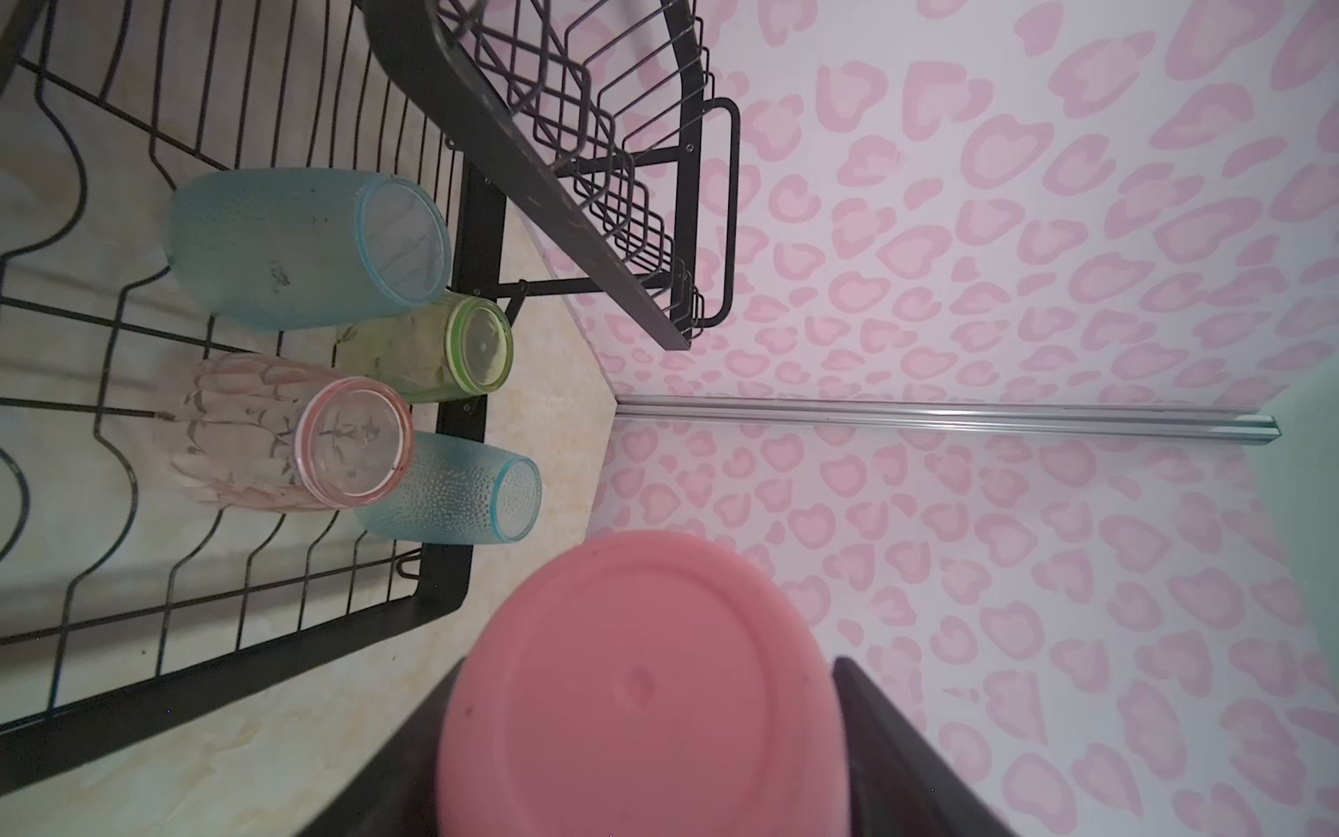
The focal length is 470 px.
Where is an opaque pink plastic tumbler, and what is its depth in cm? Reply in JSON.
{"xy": [644, 713], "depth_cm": 6.6}
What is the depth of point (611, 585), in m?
0.080
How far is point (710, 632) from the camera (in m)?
0.073
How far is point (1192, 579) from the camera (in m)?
0.602
